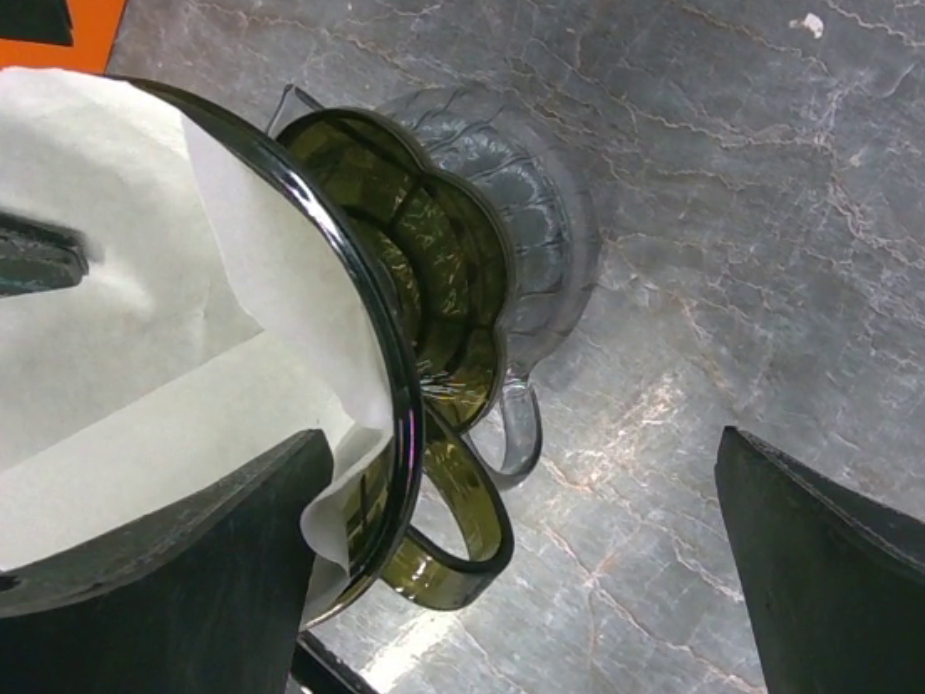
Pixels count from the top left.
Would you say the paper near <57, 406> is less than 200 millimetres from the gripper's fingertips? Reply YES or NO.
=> YES
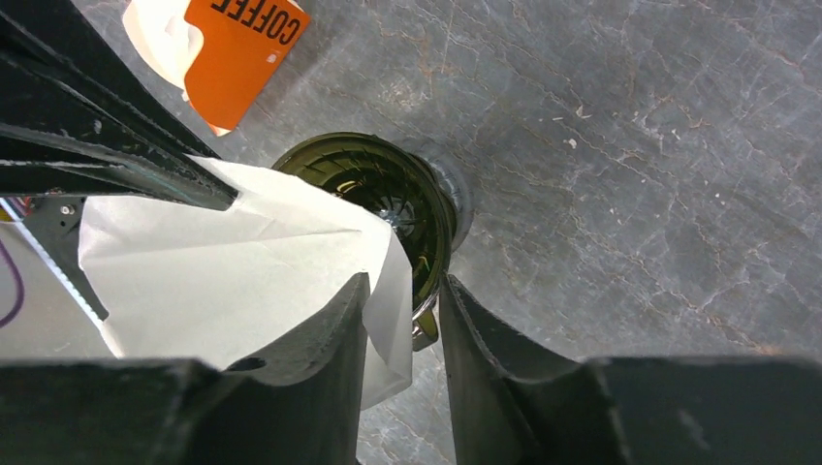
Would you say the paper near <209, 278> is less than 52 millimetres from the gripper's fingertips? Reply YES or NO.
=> NO
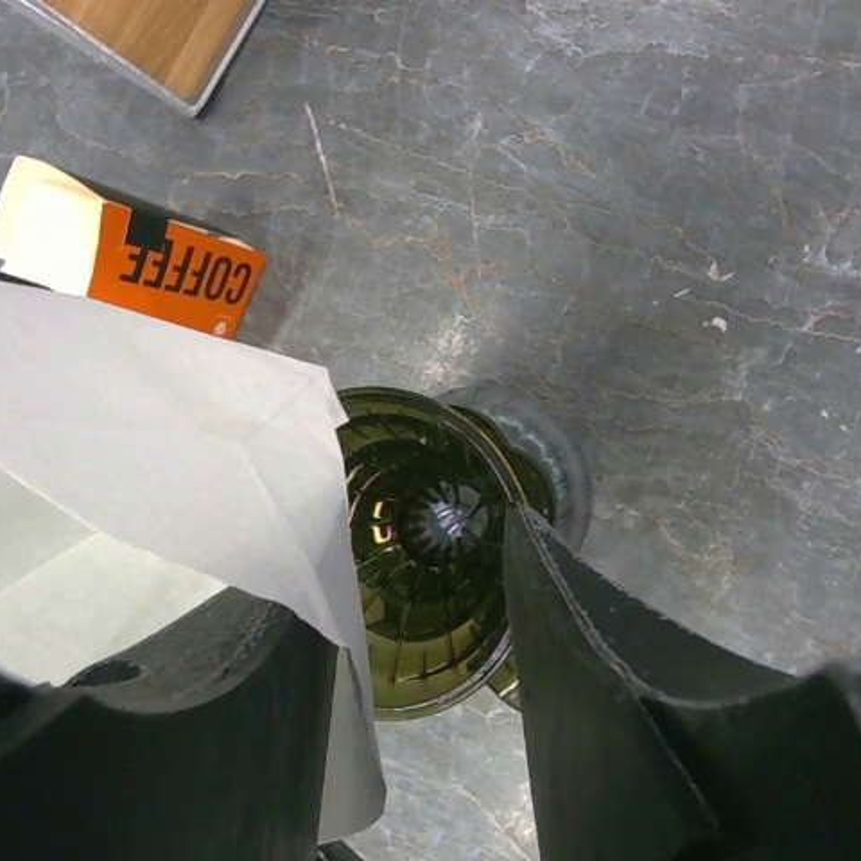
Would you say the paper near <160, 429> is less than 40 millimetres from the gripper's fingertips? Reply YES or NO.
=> NO
